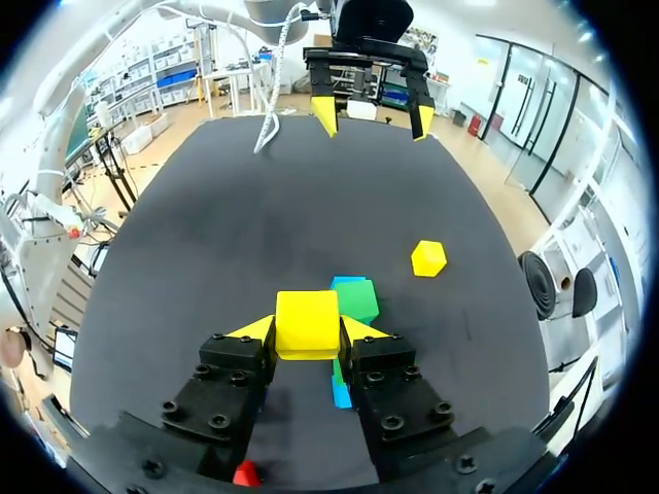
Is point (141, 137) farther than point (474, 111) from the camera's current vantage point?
No

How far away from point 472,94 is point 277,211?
17.018 ft

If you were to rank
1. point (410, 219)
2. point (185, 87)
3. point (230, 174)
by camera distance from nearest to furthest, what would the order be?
point (410, 219) → point (230, 174) → point (185, 87)

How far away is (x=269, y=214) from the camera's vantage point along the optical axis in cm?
28.1

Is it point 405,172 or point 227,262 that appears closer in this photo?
point 227,262

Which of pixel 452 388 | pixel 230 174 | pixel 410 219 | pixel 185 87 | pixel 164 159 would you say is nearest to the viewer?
pixel 452 388

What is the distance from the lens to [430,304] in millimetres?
212

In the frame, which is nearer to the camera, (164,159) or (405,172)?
(405,172)

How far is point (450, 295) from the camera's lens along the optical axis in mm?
219

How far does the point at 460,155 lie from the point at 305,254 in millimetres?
3003

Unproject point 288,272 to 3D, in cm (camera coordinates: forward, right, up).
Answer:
(23.0, -2.8, -3.5)

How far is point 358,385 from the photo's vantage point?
0.063 m

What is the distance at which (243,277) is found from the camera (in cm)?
22.1

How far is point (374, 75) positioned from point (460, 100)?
7.419ft

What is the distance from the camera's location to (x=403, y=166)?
388 millimetres

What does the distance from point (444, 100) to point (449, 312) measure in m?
5.046

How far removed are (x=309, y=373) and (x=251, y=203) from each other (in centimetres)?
22.6

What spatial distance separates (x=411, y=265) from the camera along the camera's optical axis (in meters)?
0.245

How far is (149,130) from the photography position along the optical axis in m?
1.983

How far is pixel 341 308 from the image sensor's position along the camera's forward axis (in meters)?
0.148

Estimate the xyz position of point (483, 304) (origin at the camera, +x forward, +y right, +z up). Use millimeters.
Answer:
(210, 216, -84)

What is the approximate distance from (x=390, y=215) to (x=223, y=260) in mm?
228

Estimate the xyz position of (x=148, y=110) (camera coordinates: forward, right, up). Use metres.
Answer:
(2.930, -3.481, 2.694)
